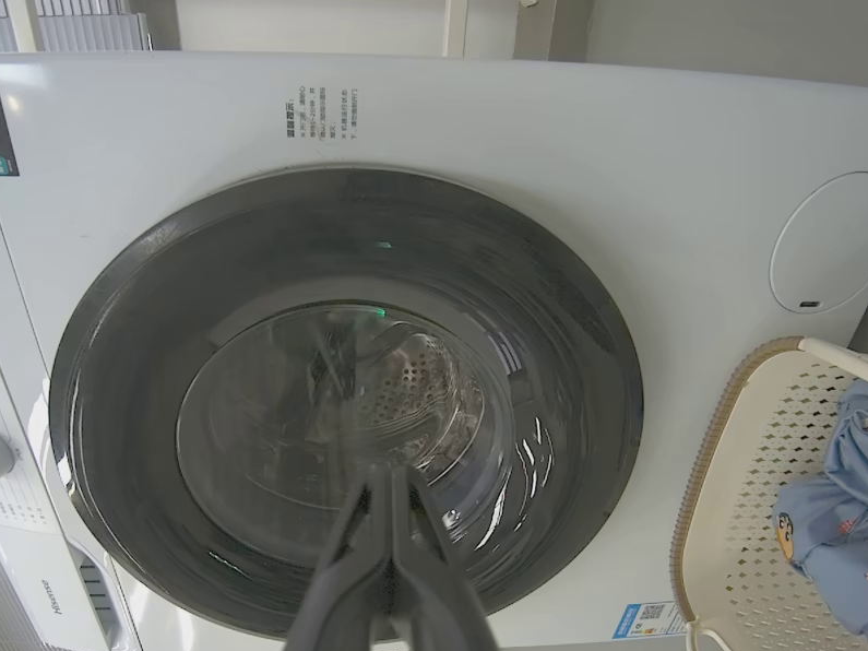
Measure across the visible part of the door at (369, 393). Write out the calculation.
Physical size ~ 43.7 cm
Edge pixels: (50, 434), (636, 360)
Size in the image = sqrt((636 - 50)**2 + (434 - 360)**2) = 591 px
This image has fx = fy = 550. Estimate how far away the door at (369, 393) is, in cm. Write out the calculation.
Distance from the camera = focal length * physical size / size in the image = 550 * 43.7 / 591 = 40.7 cm
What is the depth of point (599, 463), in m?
0.45
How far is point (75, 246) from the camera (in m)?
0.38
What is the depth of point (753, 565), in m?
0.50
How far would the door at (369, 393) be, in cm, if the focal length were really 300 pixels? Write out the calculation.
Distance from the camera = focal length * physical size / size in the image = 300 * 43.7 / 591 = 22.2 cm
